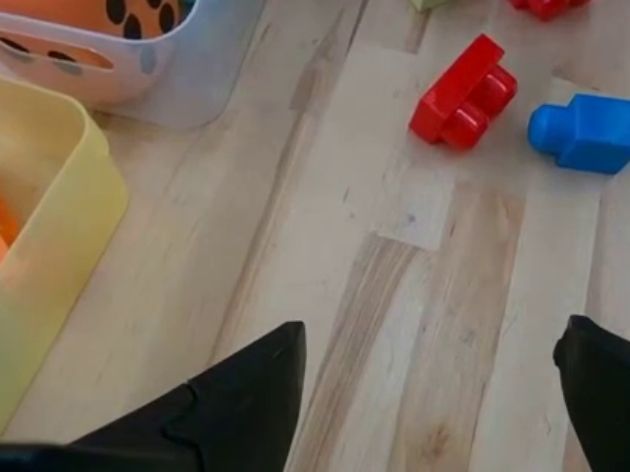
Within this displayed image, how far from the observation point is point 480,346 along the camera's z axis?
0.818 feet

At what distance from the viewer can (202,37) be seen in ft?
1.090

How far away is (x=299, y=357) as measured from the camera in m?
0.103

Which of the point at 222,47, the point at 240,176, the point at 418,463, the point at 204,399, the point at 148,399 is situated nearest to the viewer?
the point at 204,399

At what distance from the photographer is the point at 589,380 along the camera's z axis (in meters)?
0.083

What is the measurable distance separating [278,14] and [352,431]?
0.870 ft

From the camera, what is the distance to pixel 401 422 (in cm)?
23.9

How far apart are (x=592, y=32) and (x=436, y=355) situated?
0.817 ft

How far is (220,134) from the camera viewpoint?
306 mm

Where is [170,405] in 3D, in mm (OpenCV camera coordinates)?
(-19, 23, 70)

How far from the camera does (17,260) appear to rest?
0.728 feet

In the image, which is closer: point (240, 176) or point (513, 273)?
point (513, 273)

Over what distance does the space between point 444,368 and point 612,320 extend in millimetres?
99

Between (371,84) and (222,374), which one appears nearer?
(222,374)

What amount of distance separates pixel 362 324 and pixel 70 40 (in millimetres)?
191

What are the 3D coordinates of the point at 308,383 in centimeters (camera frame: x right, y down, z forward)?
(-0.2, 7.5, 25.0)

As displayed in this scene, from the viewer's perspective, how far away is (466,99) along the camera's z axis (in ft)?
0.898
